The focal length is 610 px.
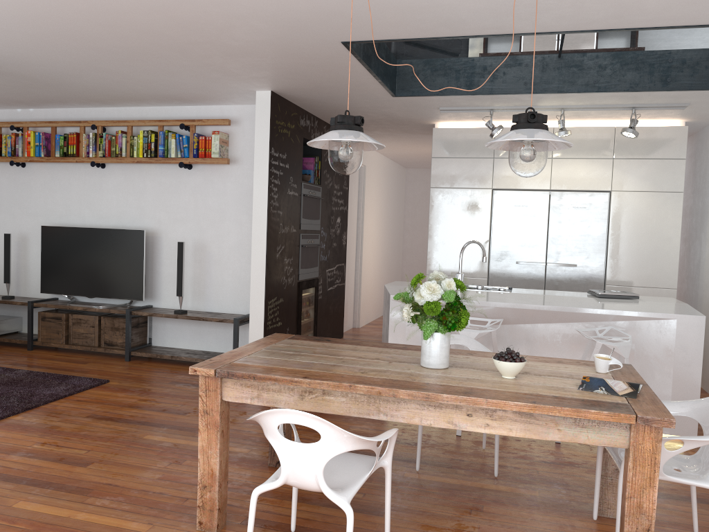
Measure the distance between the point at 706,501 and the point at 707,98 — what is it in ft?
10.5

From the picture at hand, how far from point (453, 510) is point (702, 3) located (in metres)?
2.74

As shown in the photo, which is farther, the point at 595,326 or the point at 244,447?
the point at 595,326

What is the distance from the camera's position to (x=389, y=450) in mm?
2524

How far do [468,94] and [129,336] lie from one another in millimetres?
3839

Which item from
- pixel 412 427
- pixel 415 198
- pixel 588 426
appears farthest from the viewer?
pixel 415 198

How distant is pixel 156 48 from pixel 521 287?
159 inches

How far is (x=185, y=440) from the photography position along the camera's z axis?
12.6ft

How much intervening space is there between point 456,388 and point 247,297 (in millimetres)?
3825

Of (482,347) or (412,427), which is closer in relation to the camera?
(482,347)

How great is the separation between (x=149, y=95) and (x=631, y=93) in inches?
164

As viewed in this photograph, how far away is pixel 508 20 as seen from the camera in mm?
3310

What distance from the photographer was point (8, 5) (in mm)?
3385

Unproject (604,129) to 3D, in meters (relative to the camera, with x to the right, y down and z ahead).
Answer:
(2.42, -1.32, 5.94)

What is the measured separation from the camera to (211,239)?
6048 mm

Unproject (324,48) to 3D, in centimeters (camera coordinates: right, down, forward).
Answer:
(-19, -140, 395)

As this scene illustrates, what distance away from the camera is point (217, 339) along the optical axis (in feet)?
19.9

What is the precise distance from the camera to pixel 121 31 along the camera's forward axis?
376cm

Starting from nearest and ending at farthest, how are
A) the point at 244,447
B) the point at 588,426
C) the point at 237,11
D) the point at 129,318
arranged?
the point at 588,426 → the point at 237,11 → the point at 244,447 → the point at 129,318

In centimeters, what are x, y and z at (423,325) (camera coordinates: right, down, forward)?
(31, 26, 274)

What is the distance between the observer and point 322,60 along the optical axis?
424 cm

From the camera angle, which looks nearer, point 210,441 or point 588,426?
point 588,426

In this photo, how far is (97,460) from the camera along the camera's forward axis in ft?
11.3
